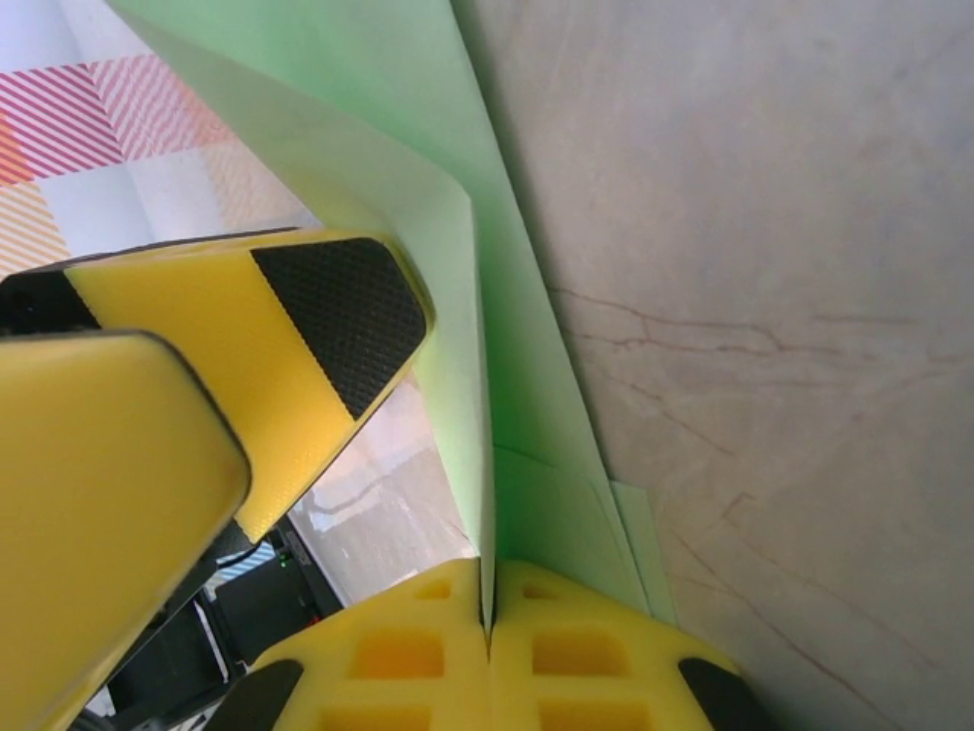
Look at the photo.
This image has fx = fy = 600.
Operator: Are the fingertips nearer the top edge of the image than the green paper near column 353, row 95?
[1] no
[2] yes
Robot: 1
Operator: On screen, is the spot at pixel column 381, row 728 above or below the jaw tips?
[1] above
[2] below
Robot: 2
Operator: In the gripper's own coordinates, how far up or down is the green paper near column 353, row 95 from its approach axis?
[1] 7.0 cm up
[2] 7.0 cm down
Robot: 1
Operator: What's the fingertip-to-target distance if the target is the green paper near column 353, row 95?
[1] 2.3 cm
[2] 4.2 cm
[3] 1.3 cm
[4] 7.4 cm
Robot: 4
